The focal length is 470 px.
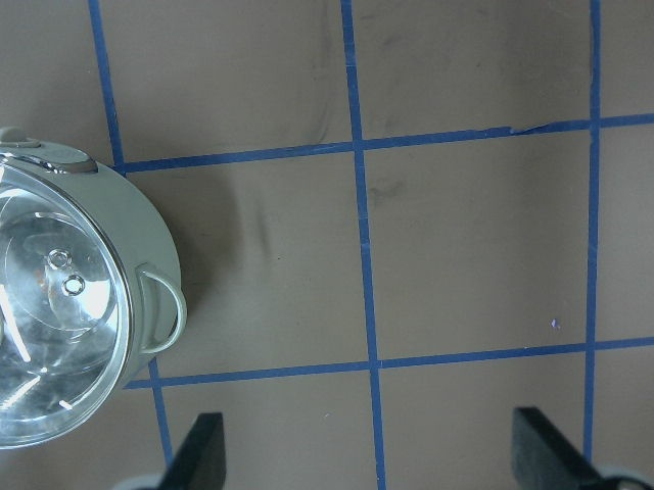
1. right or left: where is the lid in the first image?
left
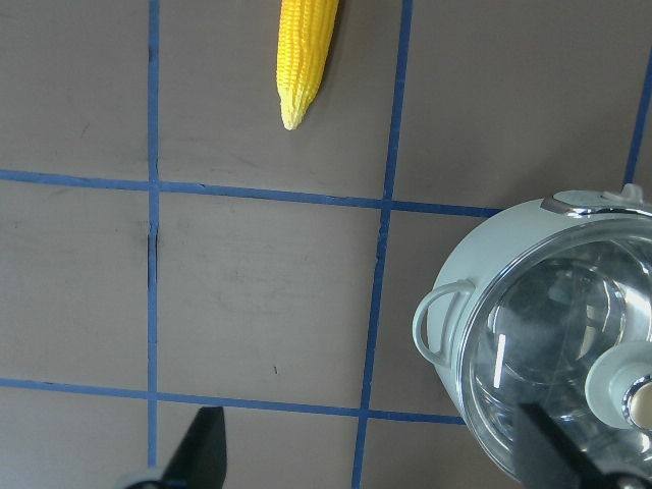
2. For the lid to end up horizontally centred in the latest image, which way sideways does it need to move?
left
